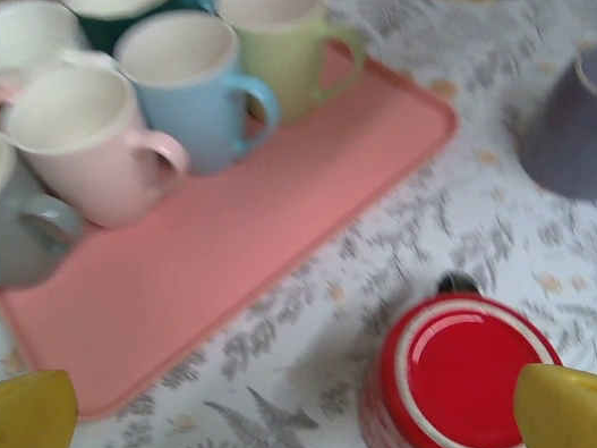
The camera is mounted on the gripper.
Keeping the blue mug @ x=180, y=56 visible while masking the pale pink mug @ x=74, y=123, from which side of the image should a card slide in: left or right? Left.
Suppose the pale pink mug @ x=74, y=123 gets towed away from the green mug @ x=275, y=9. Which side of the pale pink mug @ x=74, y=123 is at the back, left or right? Right.
